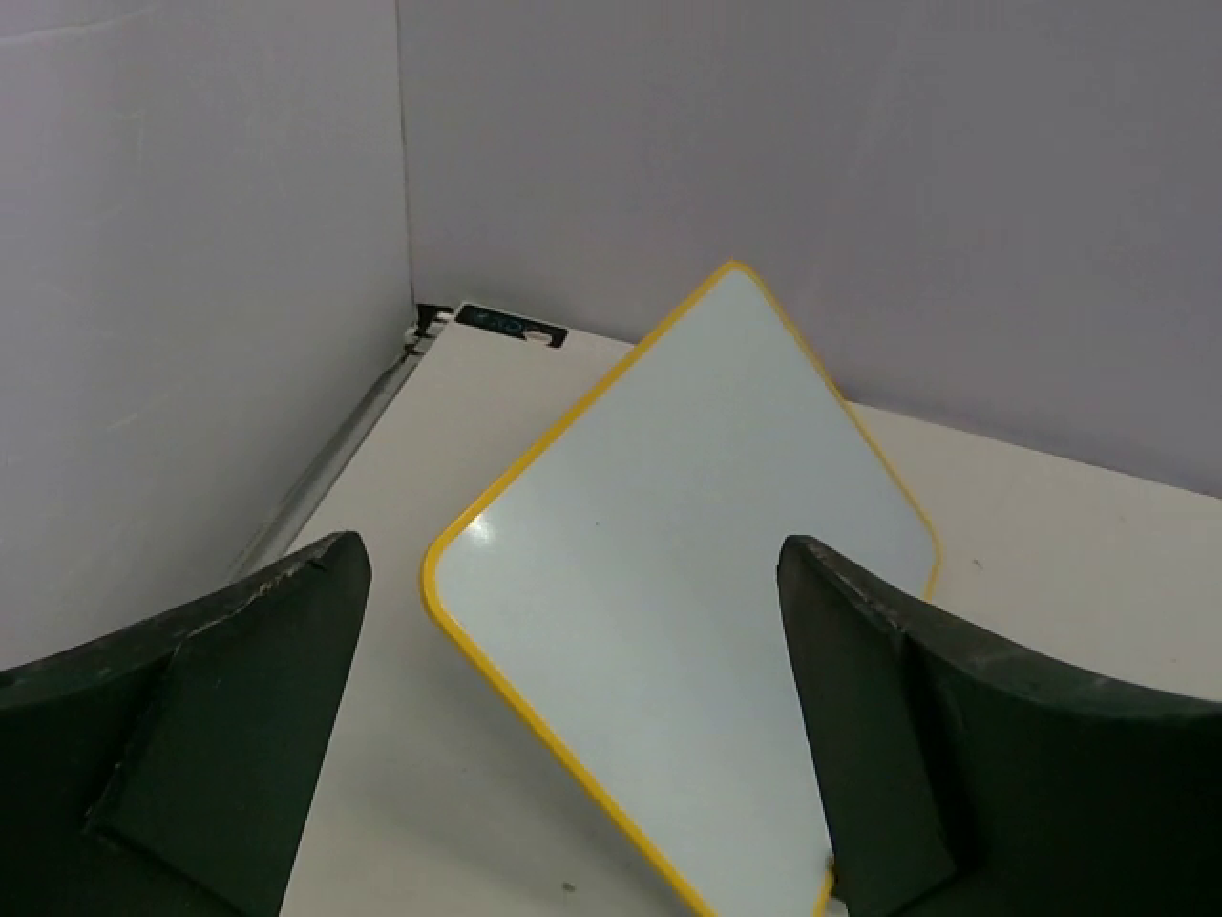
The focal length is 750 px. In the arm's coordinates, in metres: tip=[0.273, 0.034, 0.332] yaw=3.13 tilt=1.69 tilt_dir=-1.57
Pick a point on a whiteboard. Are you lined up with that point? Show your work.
Whiteboard: pixel (604, 583)
Where the gripper would land, going straight down: below the picture
Offset right in the picture ≈ 0.034 m
Offset up in the picture ≈ 0.130 m
Picture right, in the arm's axes = (cos(yaw), sin(yaw)) = (cos(3.13), sin(3.13)) = (-1.000, 0.012)
Picture up, in the arm's axes = (-sin(yaw), cos(yaw)) = (-0.012, -1.000)
Move = offset right × picture right + offset up × picture up = 0.034 × (-1.000, 0.012) + 0.130 × (-0.012, -1.000) = (-0.036, -0.130) m
New position = tip + move = (0.273, 0.034) + (-0.036, -0.130) = (0.237, -0.096) m
Length of the move = √((-0.036)² + (-0.130)²) = 0.135 m
Lined up (within 0.02 m)? 0.135 ≥ 0.02, so no
